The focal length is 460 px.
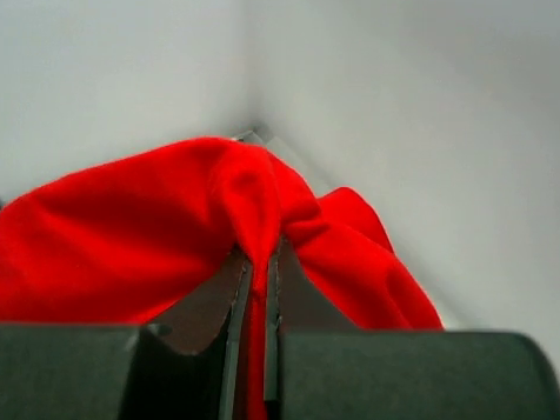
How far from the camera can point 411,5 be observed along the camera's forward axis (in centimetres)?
46.2

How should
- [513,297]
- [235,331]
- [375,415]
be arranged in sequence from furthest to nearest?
[513,297] → [235,331] → [375,415]

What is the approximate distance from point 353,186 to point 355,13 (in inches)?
10.34

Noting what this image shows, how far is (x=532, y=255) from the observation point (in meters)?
0.46

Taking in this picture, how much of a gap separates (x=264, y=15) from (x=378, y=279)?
70.7 cm

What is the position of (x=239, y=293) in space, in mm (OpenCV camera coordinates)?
(-8, 17, 95)

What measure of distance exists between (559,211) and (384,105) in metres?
0.24

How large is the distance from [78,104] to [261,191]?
0.74 meters

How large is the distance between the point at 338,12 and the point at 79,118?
0.48m

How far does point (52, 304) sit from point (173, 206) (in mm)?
47

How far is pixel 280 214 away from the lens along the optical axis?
0.426ft

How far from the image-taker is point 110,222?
0.15m

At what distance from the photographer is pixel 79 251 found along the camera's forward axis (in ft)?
0.47

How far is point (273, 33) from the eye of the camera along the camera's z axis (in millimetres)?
743

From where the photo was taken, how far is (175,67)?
0.82m

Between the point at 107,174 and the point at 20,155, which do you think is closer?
the point at 107,174

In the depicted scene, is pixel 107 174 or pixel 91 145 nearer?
pixel 107 174

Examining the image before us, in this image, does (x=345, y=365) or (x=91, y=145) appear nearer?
(x=345, y=365)

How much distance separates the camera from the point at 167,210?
143 millimetres

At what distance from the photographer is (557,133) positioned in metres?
0.38

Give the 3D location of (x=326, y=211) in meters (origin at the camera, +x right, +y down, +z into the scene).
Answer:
(0.015, 0.000, 0.149)

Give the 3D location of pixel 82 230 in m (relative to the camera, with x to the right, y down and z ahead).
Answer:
(-0.063, 0.006, 0.148)

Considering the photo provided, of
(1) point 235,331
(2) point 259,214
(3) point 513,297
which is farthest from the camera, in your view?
(3) point 513,297
